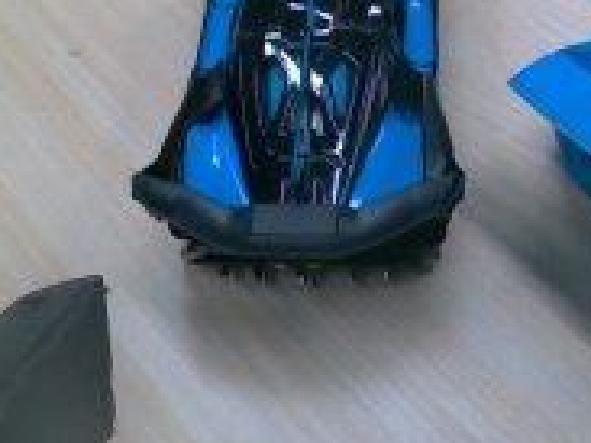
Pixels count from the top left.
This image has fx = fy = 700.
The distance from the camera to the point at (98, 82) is 22 centimeters.
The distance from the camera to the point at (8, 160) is 21 centimeters.
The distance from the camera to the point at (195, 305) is 17 centimeters.
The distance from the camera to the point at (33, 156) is 21 centimeters.
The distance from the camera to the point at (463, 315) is 16 centimeters.
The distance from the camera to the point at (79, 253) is 18 centimeters.
